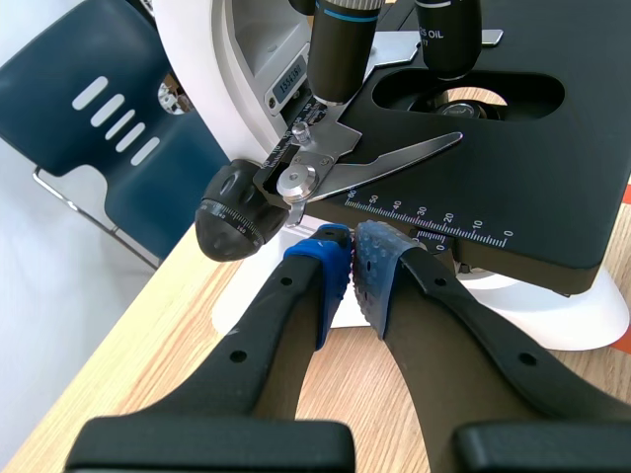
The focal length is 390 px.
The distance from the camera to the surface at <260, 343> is 7 cm.
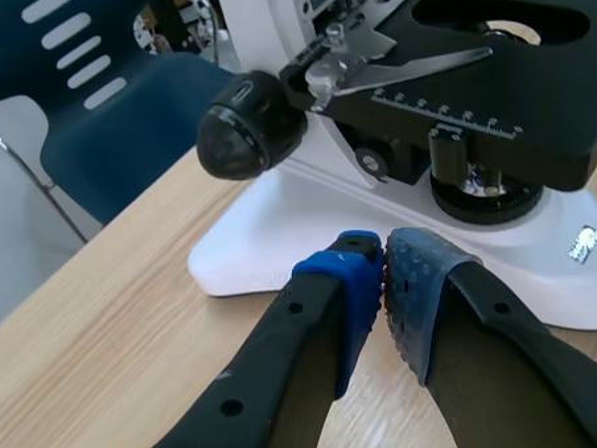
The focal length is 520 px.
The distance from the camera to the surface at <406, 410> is 30 cm.
